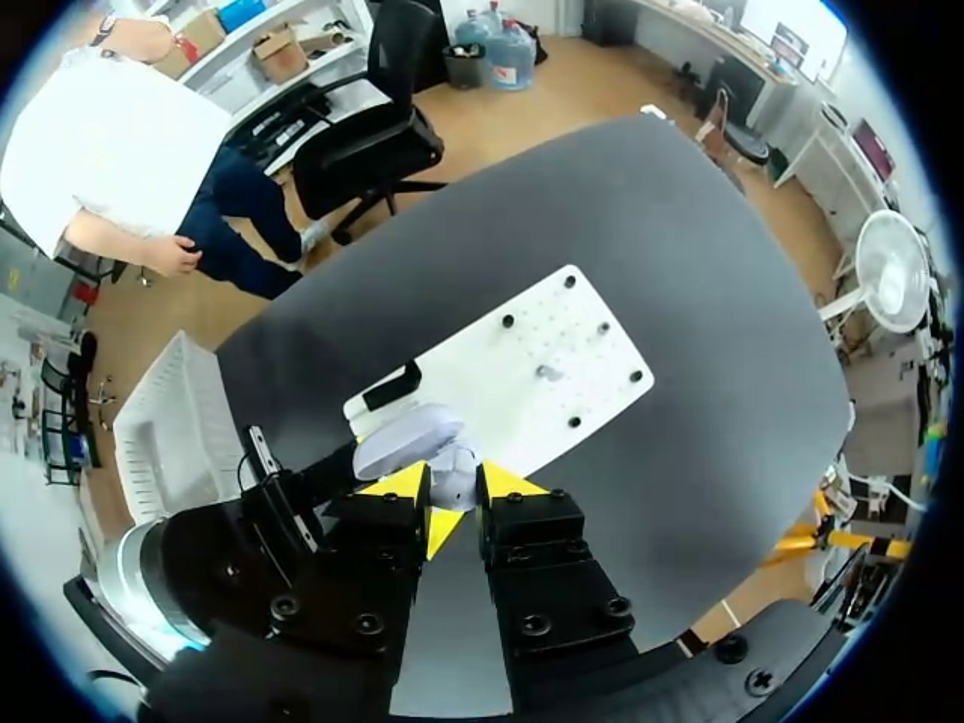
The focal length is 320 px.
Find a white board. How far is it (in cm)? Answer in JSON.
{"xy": [523, 417], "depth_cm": 30.1}
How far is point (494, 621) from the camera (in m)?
0.258
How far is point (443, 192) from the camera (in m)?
0.383
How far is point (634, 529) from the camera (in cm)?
26.3
